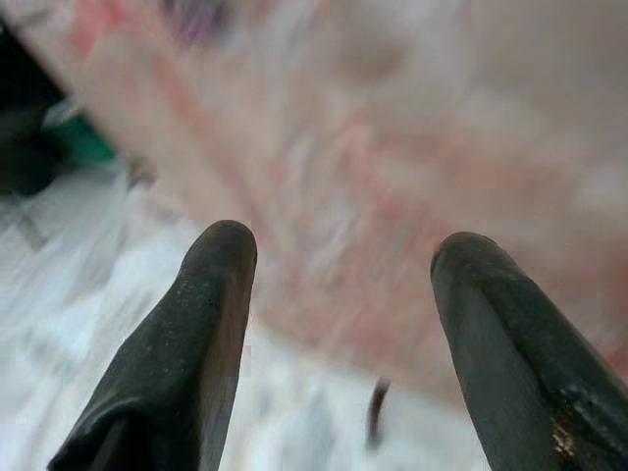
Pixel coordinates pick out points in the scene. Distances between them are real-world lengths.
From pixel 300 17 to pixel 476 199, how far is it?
0.506 feet

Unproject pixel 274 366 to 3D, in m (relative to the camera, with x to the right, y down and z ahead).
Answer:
(-0.100, 0.312, 0.939)

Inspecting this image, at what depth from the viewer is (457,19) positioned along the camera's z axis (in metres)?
0.186

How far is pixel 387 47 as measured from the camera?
21.3 centimetres

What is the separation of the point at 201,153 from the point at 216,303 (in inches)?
13.75

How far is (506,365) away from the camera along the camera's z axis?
0.065m

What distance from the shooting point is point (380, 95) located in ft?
0.777

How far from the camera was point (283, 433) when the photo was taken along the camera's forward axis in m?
0.831

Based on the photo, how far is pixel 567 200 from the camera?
0.732 ft

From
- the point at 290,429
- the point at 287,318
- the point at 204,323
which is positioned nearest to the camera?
the point at 204,323

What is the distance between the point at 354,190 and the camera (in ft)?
1.021

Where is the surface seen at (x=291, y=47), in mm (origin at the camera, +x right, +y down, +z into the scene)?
(-15, -115, 244)

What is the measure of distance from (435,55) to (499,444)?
18.8 centimetres

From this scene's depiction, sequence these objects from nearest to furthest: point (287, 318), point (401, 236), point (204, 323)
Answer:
point (204, 323) → point (401, 236) → point (287, 318)

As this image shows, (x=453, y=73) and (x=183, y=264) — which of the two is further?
(x=453, y=73)

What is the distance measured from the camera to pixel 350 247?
14.59 inches

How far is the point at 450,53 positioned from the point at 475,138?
0.051m

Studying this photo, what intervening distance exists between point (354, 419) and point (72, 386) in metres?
0.822

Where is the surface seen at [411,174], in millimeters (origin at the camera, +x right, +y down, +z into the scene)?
(64, -41, 269)

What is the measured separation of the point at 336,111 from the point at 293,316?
0.371 m

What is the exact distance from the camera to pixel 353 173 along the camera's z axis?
297 mm

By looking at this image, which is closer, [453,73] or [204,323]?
[204,323]

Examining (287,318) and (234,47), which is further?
(287,318)
